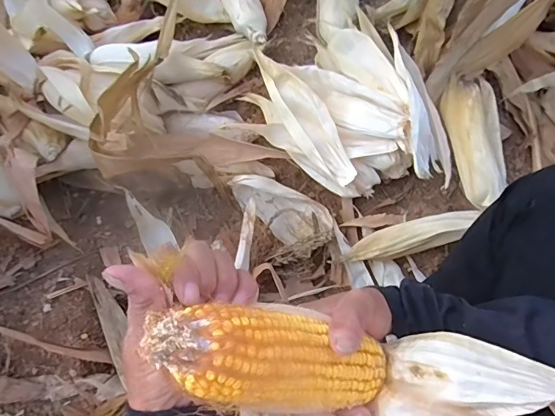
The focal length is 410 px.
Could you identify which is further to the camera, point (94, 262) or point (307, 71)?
point (94, 262)

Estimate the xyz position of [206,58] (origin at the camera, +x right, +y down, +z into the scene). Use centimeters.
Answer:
(-11.4, -23.9, 66.4)

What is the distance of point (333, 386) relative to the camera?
0.257 meters

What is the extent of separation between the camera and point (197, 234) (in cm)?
66.8

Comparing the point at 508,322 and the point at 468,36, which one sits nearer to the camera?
the point at 508,322

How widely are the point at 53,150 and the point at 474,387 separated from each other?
0.613 metres

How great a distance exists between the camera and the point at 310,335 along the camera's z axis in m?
0.252

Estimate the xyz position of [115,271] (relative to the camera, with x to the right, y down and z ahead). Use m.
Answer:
(-0.086, 0.033, 0.219)

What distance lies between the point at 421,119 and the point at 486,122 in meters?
0.095

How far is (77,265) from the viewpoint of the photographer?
630mm

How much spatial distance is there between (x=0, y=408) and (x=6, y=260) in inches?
7.78

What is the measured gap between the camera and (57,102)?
1.995 feet

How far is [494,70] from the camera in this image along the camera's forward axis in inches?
27.01

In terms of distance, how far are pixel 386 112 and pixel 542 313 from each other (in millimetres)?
314

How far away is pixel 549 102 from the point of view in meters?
0.651

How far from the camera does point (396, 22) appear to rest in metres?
0.663

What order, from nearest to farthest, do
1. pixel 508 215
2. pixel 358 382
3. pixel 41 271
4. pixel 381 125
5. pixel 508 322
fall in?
pixel 358 382 < pixel 508 322 < pixel 508 215 < pixel 381 125 < pixel 41 271

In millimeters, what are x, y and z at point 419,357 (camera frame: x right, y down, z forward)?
(99, 104, 288)

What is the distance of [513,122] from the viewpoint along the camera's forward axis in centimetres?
64.8

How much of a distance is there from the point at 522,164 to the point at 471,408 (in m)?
0.474

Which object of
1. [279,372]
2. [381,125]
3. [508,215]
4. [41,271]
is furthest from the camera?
[41,271]

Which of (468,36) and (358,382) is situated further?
(468,36)

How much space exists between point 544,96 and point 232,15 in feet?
1.704
